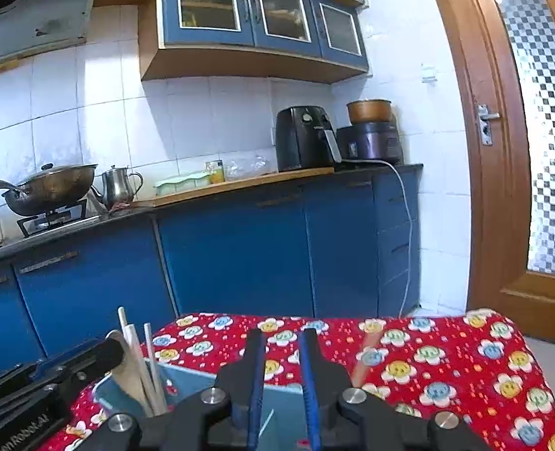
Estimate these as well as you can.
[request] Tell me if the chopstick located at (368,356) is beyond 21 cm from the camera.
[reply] yes
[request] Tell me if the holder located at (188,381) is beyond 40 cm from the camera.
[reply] no
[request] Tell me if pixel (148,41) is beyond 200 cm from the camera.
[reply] no
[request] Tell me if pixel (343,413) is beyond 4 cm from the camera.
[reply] yes
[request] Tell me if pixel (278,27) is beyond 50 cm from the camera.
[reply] yes
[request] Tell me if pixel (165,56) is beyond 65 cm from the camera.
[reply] yes
